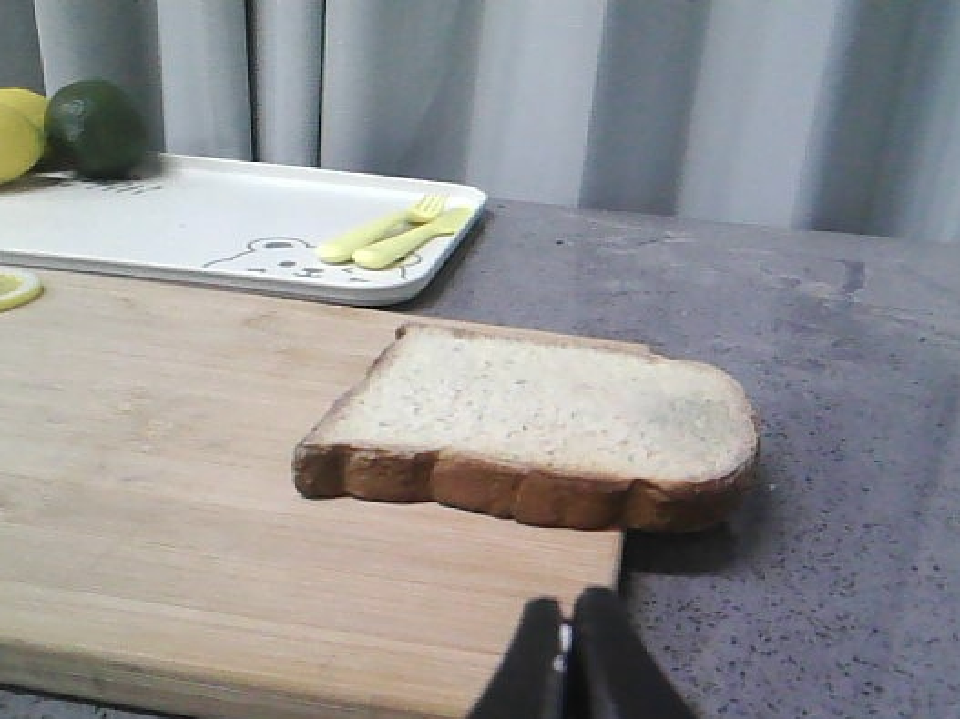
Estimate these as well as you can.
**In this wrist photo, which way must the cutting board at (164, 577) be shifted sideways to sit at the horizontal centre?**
right

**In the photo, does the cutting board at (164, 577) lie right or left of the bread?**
left

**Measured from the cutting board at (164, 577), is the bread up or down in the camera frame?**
up

